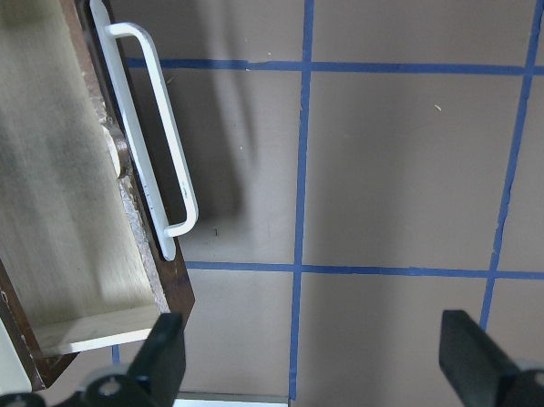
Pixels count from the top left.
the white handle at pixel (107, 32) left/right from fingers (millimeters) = 146 left
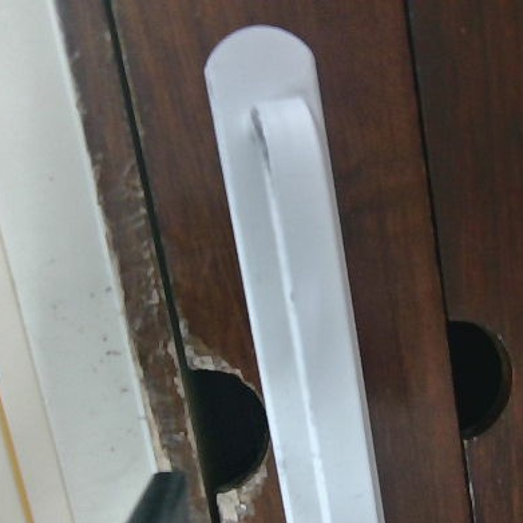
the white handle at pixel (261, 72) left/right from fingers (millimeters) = 29 left
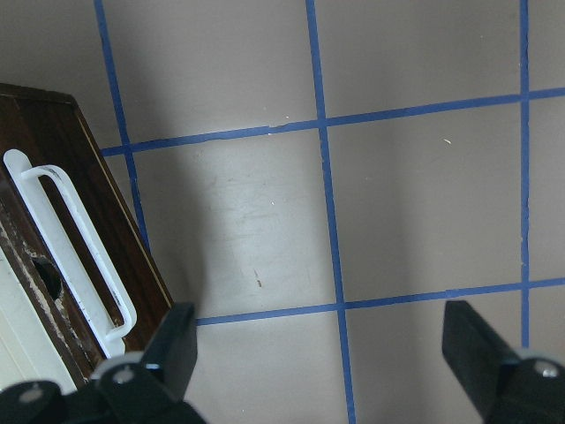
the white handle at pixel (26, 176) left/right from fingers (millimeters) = 236 left
